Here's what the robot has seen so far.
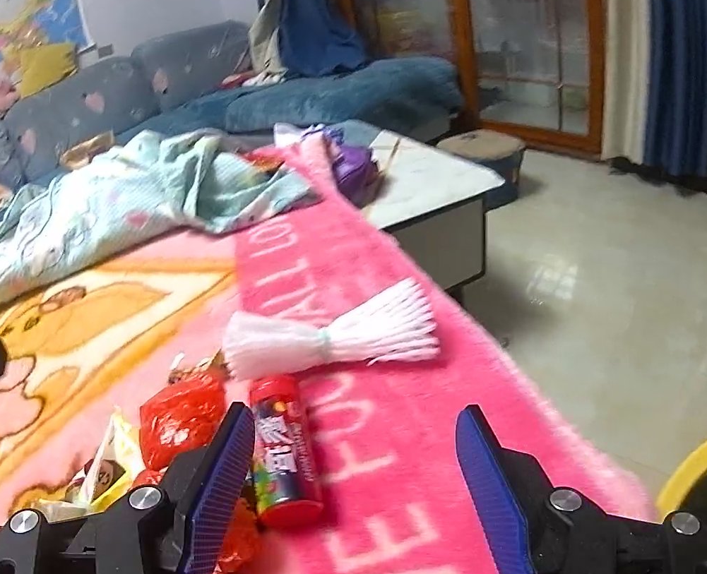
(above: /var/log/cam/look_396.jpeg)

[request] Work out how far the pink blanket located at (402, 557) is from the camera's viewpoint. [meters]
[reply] 0.182 m
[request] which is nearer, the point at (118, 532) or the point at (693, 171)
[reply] the point at (118, 532)
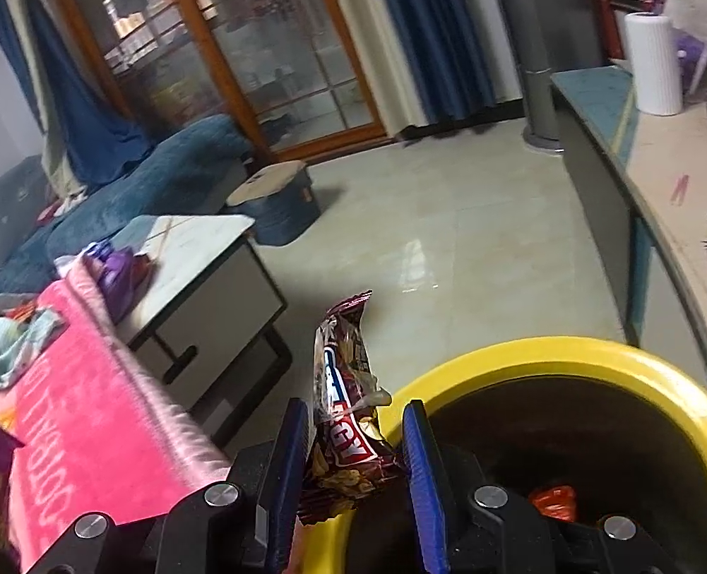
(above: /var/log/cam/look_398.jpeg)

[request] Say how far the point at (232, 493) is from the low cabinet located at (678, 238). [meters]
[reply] 0.526 m
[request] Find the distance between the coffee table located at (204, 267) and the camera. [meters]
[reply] 0.839 m
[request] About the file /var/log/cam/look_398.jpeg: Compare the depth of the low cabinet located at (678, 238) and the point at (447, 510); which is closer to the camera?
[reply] the point at (447, 510)
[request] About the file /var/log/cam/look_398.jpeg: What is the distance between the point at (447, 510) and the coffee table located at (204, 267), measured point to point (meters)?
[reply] 0.833 m
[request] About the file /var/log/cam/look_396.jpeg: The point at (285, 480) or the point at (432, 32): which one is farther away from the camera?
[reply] the point at (432, 32)
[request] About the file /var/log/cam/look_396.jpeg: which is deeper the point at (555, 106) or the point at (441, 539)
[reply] the point at (555, 106)
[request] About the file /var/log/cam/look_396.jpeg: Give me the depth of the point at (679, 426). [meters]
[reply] 0.728 m
